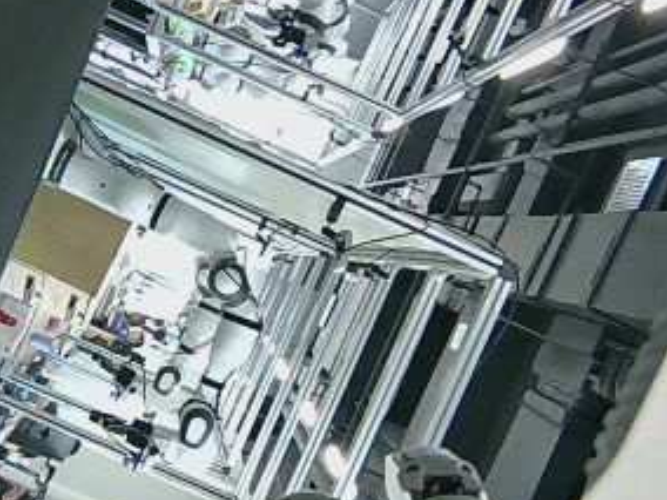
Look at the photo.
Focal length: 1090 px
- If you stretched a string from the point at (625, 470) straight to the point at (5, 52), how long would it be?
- 62.0 cm
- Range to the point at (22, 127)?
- 66.6 cm
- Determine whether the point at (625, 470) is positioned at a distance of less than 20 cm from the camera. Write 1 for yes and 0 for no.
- 1
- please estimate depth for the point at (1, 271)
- 68.2 cm
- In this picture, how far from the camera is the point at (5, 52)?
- 65.9 cm
